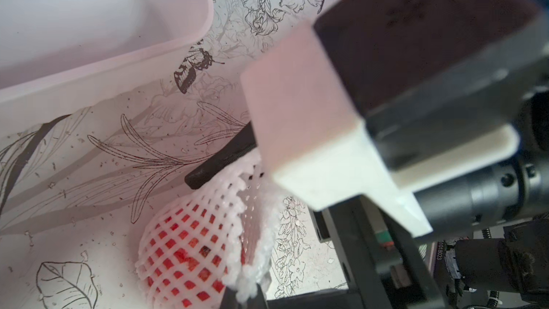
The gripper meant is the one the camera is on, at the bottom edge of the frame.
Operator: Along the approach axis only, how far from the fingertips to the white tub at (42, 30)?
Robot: 15.2 centimetres.
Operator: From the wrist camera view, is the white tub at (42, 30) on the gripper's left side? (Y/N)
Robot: Y.
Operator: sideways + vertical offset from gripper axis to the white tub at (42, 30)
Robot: Left: 15.9 centimetres, up: 8.6 centimetres.
